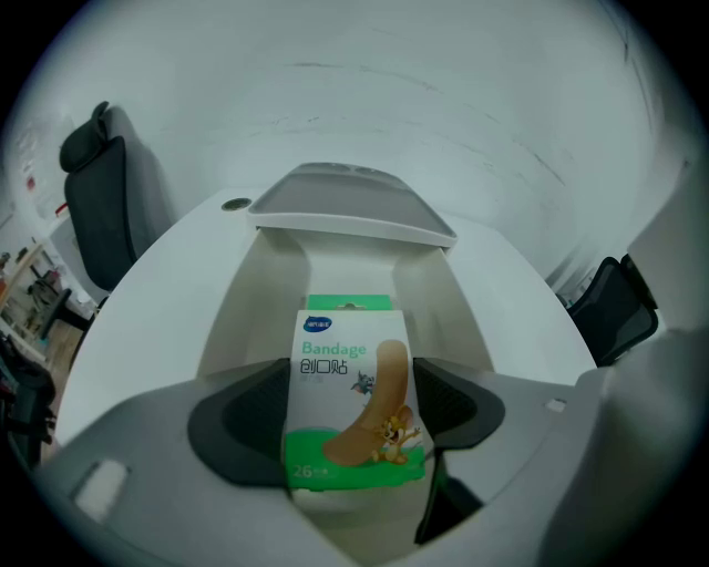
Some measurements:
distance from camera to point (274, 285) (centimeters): 14
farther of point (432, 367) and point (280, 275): point (280, 275)
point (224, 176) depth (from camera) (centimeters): 35
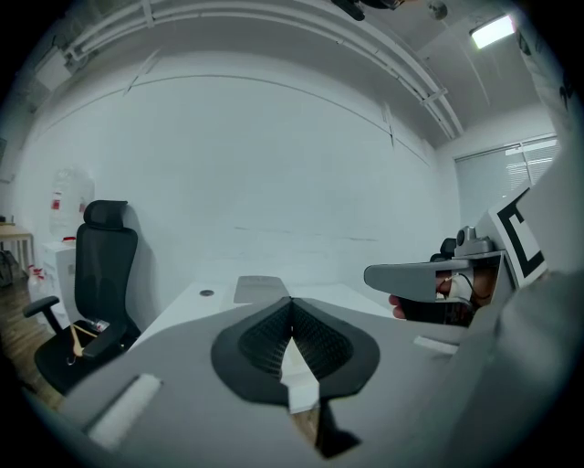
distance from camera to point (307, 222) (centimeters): 81
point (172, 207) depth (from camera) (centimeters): 59
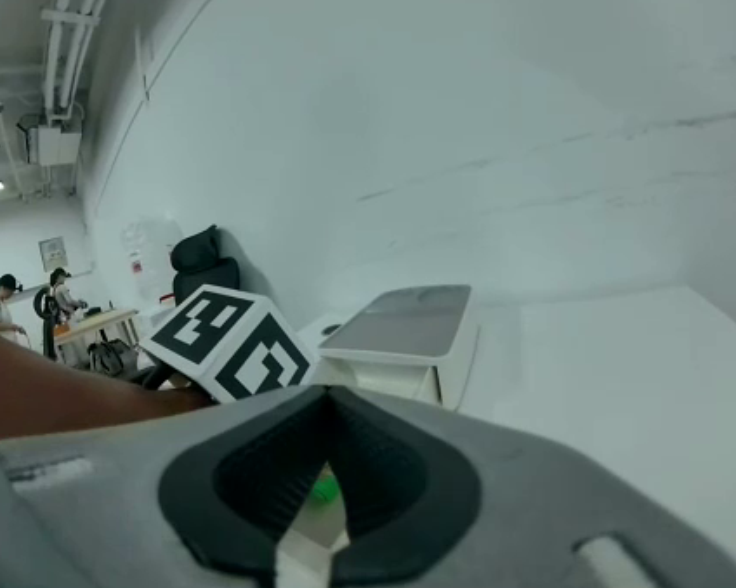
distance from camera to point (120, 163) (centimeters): 140
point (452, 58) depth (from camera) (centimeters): 43
